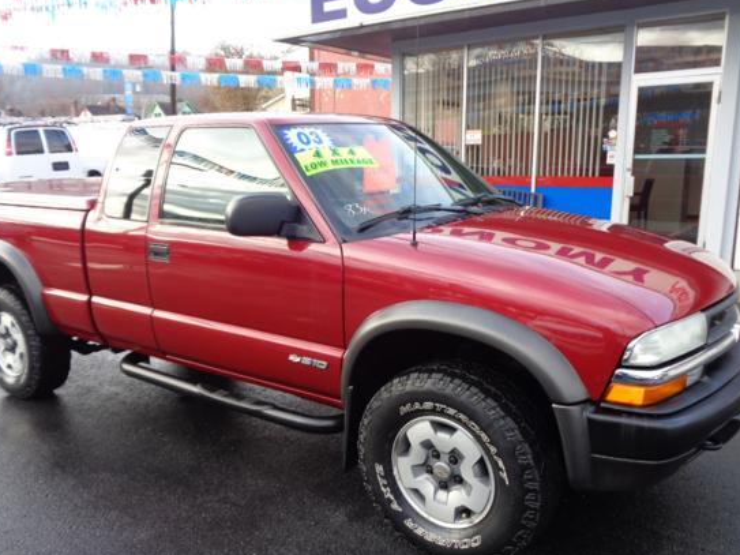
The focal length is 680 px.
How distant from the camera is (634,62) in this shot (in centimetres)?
851

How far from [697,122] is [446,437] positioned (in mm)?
6921

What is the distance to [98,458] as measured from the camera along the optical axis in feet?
12.4

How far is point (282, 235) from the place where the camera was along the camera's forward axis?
119 inches

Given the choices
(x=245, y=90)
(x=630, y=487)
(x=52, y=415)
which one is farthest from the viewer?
(x=245, y=90)

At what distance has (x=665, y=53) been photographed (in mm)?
8291

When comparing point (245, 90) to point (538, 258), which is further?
point (245, 90)

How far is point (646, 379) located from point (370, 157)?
1737mm

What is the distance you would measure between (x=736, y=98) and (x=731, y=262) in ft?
6.18

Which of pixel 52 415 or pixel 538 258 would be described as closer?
pixel 538 258

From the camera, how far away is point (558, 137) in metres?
9.56

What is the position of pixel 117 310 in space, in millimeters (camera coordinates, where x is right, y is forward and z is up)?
(-1437, 3813, -186)

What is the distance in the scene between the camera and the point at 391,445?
2.87 m

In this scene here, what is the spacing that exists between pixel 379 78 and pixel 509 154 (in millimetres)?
5674

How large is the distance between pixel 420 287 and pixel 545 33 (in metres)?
7.64

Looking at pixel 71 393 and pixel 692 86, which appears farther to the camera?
pixel 692 86

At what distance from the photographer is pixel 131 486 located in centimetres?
347

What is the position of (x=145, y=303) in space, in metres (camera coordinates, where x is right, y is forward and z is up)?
(-1.24, 3.68, -0.14)

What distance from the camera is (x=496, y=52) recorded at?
9.87 metres

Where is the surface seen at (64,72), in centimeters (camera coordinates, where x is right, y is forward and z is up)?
(-609, 1339, 408)

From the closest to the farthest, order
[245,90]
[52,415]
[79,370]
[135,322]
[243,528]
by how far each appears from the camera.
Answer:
[243,528]
[135,322]
[52,415]
[79,370]
[245,90]

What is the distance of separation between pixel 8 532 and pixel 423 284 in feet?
7.34

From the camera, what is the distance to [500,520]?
8.57 ft
